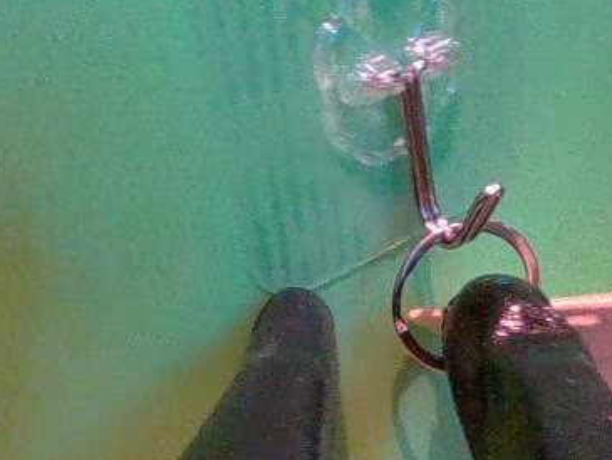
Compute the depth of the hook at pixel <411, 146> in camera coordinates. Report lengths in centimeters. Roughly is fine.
11 cm.
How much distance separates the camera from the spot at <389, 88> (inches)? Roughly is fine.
Close to 4 in.
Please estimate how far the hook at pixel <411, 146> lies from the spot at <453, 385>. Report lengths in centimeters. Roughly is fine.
My estimate is 4 cm.
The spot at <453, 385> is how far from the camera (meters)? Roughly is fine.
I'd estimate 0.10 m.
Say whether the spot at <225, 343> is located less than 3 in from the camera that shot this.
No.
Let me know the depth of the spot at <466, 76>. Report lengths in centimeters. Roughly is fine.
Estimated at 11 cm.
